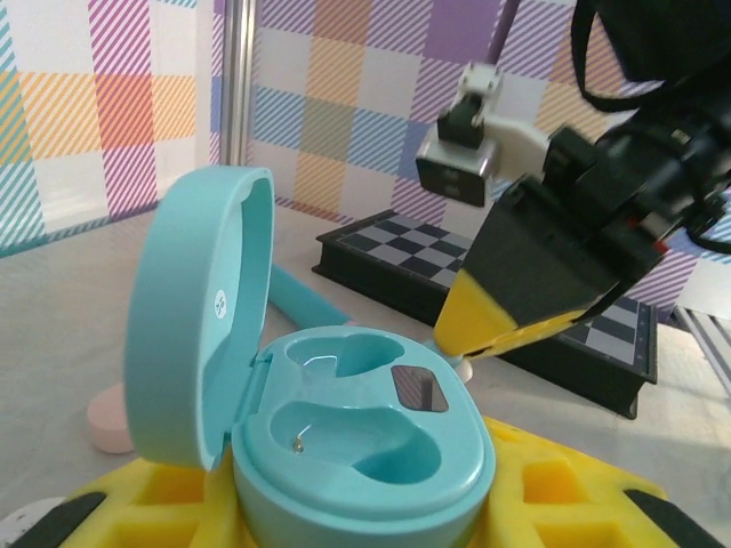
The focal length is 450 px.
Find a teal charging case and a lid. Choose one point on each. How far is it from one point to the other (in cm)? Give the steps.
Teal charging case: at (354, 433), depth ≈ 6.9 cm
Lid: at (201, 284), depth ≈ 5.0 cm
Offset in the image plane ≈ 2.9 cm
Depth offset = 6.9 - 5.0 = 1.9 cm
Total distance = √(offset in the image plane² + depth offset²) = √(2.9² + 1.9²) = 3.5 cm
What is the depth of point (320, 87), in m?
0.706
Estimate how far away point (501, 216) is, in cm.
19.9
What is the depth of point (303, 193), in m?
0.783
